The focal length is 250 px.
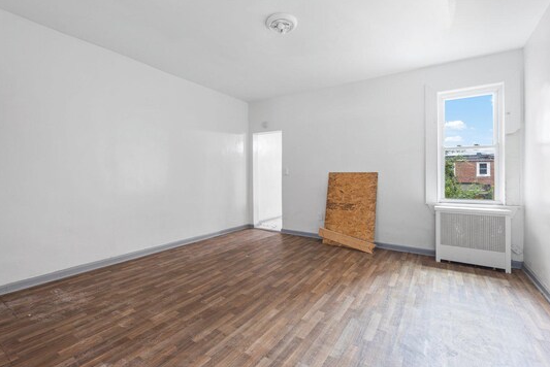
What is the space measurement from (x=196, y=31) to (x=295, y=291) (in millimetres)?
3094

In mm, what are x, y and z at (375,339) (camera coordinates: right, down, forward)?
(732, 1138, 1891)

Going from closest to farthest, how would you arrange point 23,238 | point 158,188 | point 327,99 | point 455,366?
1. point 455,366
2. point 23,238
3. point 158,188
4. point 327,99

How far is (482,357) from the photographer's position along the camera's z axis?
171cm

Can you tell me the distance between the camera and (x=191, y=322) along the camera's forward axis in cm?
215

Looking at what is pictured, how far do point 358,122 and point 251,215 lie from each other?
10.1 ft

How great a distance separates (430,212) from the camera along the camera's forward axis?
3891 mm

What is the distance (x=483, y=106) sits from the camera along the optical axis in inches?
144

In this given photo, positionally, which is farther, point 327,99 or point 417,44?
point 327,99

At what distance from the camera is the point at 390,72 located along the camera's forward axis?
406cm

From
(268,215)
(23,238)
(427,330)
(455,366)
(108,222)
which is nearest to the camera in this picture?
(455,366)

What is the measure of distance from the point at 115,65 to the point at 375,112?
4.03m

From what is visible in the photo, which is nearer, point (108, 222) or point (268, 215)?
point (108, 222)

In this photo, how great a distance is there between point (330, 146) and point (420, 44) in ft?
6.93

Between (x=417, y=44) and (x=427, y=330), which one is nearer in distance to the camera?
(x=427, y=330)

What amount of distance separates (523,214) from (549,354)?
2.19 metres

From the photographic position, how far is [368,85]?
435cm

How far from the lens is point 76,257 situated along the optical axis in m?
3.13

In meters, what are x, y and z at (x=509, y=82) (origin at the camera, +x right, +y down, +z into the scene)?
(3.12, -1.35, 3.32)

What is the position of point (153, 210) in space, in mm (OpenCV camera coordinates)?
(-1893, 416, 3977)

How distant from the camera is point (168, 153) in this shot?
4188 mm

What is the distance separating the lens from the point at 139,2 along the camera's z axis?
7.80 ft

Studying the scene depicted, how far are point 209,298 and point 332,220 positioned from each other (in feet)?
8.92
